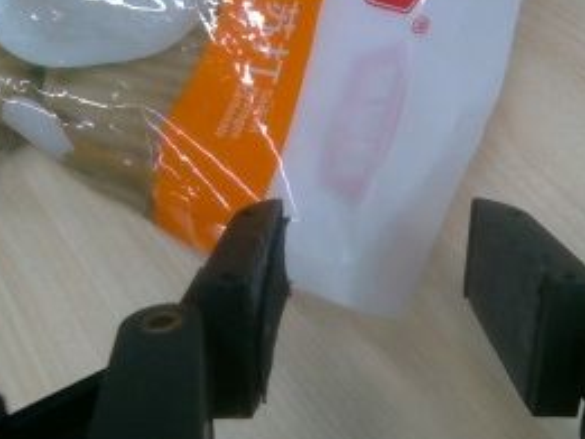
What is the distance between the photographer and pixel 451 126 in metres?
0.13

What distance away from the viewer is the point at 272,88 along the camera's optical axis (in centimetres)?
14.5

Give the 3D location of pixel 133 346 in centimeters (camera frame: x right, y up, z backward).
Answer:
(-2.0, -1.6, -6.4)

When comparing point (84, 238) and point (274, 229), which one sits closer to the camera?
point (274, 229)

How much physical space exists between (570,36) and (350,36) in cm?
6.5

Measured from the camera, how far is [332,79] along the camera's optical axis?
13.7 centimetres

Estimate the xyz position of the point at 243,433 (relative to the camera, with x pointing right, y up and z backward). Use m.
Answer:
(-0.014, -0.063, -0.147)

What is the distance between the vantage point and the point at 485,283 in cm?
8.8

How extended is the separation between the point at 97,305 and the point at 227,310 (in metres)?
0.12

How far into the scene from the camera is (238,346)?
7.2 cm

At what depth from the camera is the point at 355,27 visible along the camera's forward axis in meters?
0.14

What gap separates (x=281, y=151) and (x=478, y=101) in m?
0.06

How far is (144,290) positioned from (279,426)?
0.205 ft

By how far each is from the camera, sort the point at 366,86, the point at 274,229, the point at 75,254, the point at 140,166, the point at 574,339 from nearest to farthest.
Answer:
1. the point at 574,339
2. the point at 274,229
3. the point at 366,86
4. the point at 140,166
5. the point at 75,254

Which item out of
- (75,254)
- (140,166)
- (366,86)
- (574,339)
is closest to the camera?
(574,339)

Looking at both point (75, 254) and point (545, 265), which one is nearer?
point (545, 265)

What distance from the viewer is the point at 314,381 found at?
142mm

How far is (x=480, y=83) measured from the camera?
128mm

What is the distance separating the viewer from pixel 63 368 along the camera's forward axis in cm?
17.1

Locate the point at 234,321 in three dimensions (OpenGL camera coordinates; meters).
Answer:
(-0.008, -0.015, -0.071)

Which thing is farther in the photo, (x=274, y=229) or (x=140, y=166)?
(x=140, y=166)

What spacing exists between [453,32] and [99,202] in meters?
0.13

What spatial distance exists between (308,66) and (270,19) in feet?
0.07
